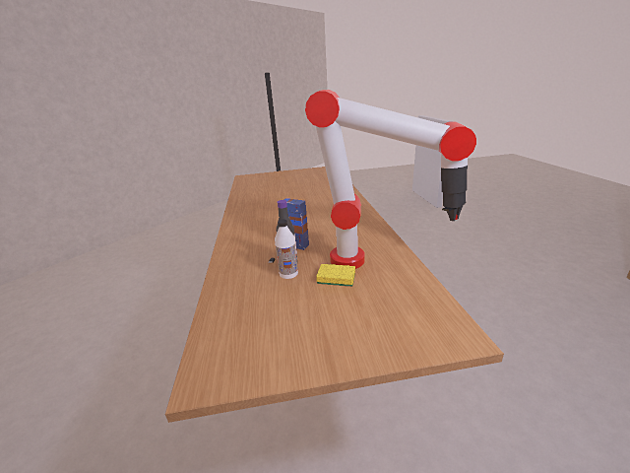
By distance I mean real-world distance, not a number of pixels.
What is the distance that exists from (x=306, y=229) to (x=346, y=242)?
21.0cm

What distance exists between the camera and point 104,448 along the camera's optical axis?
1483 mm

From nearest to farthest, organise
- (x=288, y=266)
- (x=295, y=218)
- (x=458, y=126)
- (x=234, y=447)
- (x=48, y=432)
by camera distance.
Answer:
(x=458, y=126)
(x=288, y=266)
(x=295, y=218)
(x=234, y=447)
(x=48, y=432)

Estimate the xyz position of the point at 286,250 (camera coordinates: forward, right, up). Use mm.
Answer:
(963, -87, -44)

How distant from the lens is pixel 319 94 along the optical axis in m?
0.805

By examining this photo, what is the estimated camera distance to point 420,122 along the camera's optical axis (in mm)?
838

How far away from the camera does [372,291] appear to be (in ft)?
3.025

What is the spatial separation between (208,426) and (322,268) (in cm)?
115.3

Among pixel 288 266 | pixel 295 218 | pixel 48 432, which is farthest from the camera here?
pixel 48 432

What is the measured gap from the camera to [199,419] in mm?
1585

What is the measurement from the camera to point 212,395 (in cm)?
64.5

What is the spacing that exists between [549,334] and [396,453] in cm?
128.0

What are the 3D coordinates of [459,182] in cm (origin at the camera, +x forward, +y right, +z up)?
(88.0, 40.9, 15.2)

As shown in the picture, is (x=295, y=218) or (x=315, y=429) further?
(x=315, y=429)

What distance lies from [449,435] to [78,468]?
170.6cm

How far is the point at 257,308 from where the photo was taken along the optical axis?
2.899ft

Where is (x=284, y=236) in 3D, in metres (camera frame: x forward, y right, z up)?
(0.949, -0.092, -0.002)

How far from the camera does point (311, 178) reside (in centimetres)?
200.7

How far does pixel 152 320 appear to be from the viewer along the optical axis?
228.9 centimetres

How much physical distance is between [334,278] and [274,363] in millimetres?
326

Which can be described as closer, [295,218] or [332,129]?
[332,129]

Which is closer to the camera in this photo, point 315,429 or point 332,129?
point 332,129

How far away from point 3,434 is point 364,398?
73.11 inches
